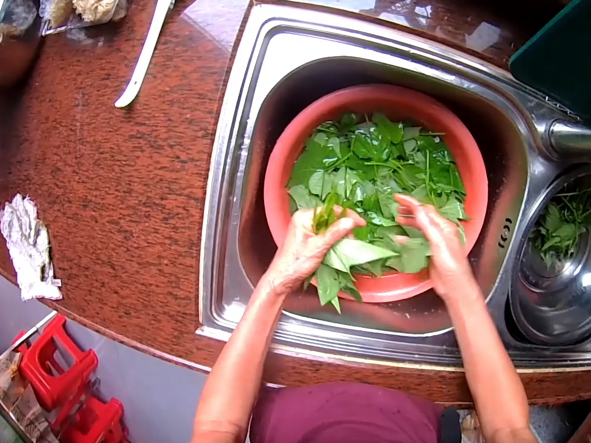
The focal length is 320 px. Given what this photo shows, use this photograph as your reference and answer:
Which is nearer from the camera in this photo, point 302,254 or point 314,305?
point 302,254

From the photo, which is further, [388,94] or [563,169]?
[388,94]

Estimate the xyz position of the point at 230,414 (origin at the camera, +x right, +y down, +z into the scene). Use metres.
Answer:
(-0.085, 0.210, 0.300)

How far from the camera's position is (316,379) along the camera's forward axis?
399mm

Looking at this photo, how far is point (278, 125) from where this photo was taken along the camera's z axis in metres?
0.430

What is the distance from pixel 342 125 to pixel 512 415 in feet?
1.516

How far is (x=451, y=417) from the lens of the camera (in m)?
0.319

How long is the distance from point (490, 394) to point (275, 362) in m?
0.285

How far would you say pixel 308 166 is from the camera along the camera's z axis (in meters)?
0.485

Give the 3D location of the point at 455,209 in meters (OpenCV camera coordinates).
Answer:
(0.250, -0.021, 0.449)

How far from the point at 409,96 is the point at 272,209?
0.263 m

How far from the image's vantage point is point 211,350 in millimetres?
413

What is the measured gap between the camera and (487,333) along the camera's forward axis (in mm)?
301

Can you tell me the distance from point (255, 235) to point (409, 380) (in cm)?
30.8

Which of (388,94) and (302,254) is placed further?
(388,94)

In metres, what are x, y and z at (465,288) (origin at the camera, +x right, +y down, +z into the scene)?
(0.194, 0.078, 0.320)

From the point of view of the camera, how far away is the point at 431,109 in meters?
0.414

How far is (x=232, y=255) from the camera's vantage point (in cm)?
40.2

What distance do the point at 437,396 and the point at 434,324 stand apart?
0.385 feet

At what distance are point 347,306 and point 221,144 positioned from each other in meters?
0.306

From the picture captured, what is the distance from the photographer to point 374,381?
391mm
